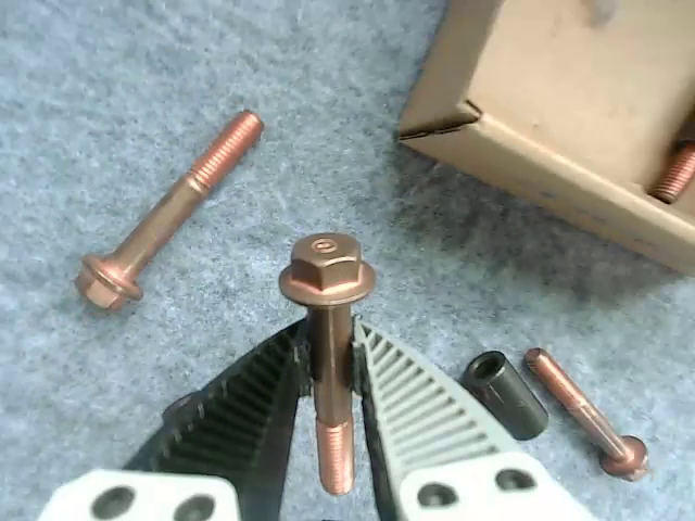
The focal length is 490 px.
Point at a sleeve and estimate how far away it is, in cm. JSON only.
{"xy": [504, 394], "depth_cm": 18.2}
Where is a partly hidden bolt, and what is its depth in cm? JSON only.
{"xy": [585, 418], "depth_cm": 20.2}
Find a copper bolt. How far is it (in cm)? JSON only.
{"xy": [327, 272], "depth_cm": 10.1}
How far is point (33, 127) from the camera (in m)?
0.146
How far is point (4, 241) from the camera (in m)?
0.149
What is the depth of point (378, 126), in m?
0.171
